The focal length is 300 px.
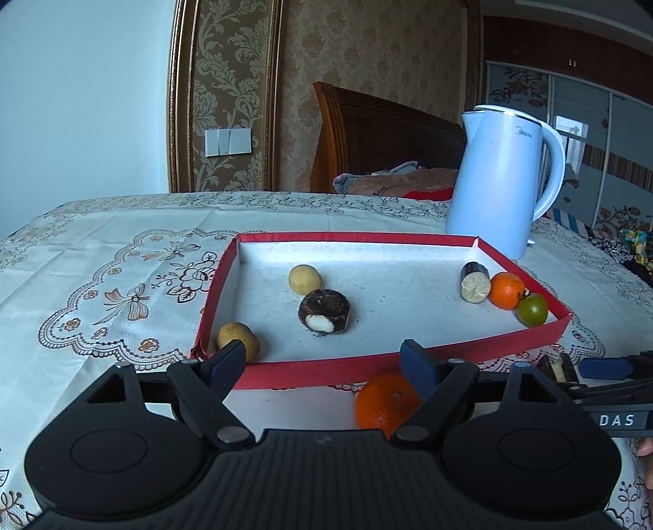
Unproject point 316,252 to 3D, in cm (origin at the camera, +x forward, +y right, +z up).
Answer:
(35.0, -0.8, 2.2)

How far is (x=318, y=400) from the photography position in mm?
184

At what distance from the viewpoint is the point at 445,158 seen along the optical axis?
80.22 inches

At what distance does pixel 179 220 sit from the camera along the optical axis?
1.528ft

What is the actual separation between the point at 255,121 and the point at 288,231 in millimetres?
729

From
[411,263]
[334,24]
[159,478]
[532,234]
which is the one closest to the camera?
[159,478]

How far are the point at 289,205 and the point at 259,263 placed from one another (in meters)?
0.26

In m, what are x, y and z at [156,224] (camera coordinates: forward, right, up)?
(0.452, -0.276, 0.079)

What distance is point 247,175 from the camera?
3.392ft

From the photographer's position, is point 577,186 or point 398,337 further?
point 577,186

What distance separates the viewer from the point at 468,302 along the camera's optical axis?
292 mm

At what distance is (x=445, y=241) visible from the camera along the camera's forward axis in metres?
0.37

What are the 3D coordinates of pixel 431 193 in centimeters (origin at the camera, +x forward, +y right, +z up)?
(127.1, 48.0, 34.8)

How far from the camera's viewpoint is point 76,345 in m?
0.19

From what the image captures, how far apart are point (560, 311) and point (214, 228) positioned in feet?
1.52

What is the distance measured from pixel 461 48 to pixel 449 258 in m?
2.81

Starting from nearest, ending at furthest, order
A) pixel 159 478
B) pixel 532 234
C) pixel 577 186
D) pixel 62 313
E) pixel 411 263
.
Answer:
pixel 159 478, pixel 62 313, pixel 411 263, pixel 532 234, pixel 577 186

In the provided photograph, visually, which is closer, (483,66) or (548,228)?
(548,228)

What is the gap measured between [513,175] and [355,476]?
0.47 meters

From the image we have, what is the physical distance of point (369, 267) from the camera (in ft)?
1.14

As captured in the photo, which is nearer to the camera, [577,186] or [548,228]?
[548,228]

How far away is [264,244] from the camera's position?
0.34m

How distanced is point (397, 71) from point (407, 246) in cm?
166.2
